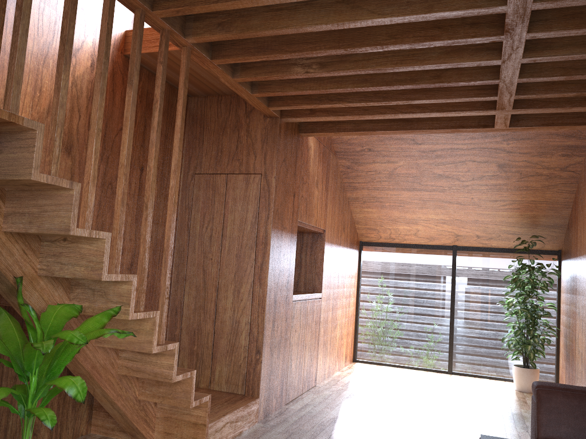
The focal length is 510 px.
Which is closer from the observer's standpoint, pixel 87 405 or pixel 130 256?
pixel 87 405

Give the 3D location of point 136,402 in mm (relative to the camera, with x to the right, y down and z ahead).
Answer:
(-952, 1043, 2932)

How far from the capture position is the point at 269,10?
2.50 meters

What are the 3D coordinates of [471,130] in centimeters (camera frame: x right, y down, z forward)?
(131, -71, 391)

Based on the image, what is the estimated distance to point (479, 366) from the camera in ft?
19.9

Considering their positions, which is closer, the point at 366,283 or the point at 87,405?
the point at 87,405

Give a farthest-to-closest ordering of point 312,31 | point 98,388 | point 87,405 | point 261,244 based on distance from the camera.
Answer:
point 261,244 > point 87,405 > point 98,388 > point 312,31

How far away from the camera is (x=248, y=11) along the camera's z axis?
8.34ft

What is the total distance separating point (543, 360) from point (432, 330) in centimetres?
128

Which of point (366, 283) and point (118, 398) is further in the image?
point (366, 283)

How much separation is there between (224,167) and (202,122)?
17.6 inches

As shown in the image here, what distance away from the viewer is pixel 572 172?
4.90m

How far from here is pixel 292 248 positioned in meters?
4.27

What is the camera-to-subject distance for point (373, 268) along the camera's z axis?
6598 millimetres

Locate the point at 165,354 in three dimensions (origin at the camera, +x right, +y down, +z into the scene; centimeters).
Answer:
(-72, 70, 268)

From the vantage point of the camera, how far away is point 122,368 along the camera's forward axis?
2.76 meters

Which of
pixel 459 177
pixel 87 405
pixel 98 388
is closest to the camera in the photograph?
pixel 98 388

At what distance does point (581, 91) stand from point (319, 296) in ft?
9.66

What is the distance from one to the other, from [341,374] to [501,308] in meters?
2.08

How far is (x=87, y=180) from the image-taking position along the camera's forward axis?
210cm

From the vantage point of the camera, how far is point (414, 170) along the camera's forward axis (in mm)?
5377

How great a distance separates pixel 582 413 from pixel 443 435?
1.20 m

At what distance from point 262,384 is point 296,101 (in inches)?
82.4
